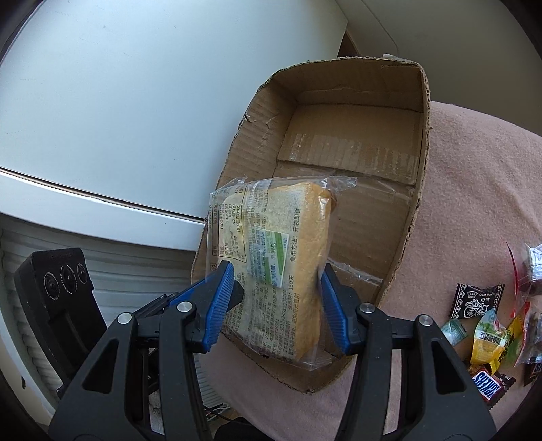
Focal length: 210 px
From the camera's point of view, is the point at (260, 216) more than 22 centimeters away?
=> Nope.
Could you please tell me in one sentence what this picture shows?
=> A gripper with blue-tipped fingers is holding a clear-wrapped, tan and pale green package at an open cardboard box, with small colourful packets lying nearby.
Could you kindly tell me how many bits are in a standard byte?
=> Eight bits
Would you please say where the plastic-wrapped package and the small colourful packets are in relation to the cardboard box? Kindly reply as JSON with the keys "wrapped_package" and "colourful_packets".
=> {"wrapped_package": "in the cardboard box", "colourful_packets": "next to the cardboard box"}
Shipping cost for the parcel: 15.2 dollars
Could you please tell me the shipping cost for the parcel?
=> The shipping cost is 15.2 dollars.
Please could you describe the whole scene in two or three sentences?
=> An open brown cardboard box sits on a pinkish-grey surface, and a black gripper with blue fingertips reaches toward a tan package in clear plastic inside it. Several small, brightly coloured packets lie to the right. Smooth white or pale grey panels fill the upper left of the view.
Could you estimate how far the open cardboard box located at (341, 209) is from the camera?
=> About 17.8 centimeters.
